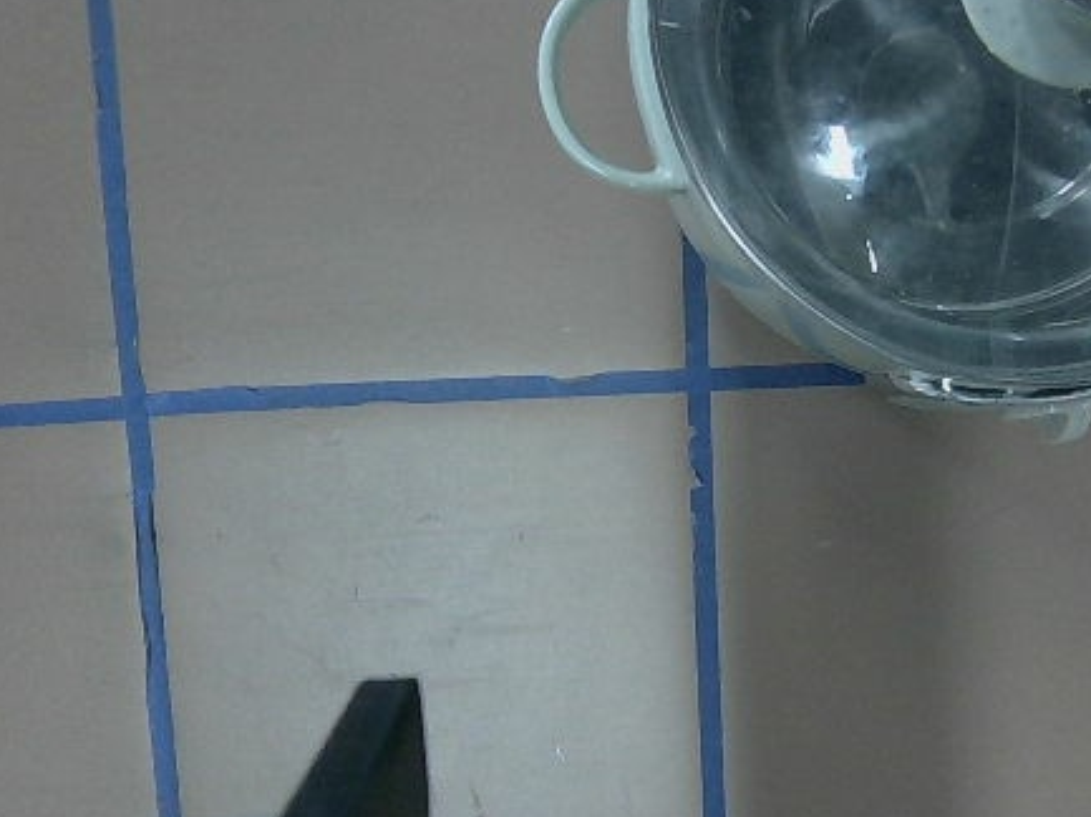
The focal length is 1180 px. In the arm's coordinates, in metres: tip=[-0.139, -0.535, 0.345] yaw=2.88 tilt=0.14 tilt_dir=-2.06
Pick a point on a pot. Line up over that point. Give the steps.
Pot: pixel (1014, 104)
Spot straight below the gripper: (712, 453)
Gap right in the image ≈ 0.112 m
Gap up in the image ≈ 0.134 m
Image right, in the arm's axes = (cos(yaw), sin(yaw)) = (cos(2.88), sin(2.88)) = (-0.966, 0.259)
Image up, in the arm's axes = (-sin(yaw), cos(yaw)) = (-0.259, -0.966)
Move = gap right × image right + gap up × image up = 0.112 × (-0.966, 0.259) + 0.134 × (-0.259, -0.966) = (-0.143, -0.100) m
Target = tip + move = (-0.139, -0.535) + (-0.143, -0.100) = (-0.282, -0.635) m
Length of the move = √((-0.143)² + (-0.100)²) = 0.174 m
Lined up before the move (within 0.02 m)? 0.174 ≥ 0.02, so no
